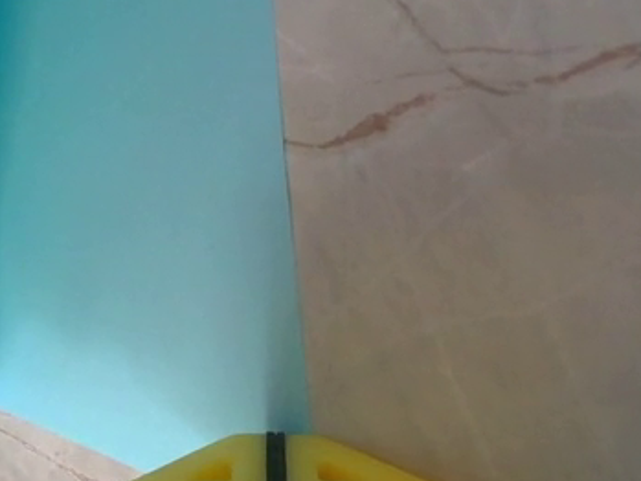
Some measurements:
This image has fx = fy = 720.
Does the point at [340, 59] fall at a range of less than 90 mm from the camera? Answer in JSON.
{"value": true}

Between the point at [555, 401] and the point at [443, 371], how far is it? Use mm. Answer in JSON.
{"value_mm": 11}

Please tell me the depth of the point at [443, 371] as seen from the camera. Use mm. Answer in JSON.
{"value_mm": 77}

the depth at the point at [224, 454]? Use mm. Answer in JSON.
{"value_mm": 84}

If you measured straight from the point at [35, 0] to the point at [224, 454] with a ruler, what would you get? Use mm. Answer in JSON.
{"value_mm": 60}

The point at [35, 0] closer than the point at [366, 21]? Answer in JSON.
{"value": false}

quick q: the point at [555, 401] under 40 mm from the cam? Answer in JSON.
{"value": false}

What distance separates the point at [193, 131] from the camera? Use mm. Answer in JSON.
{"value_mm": 82}

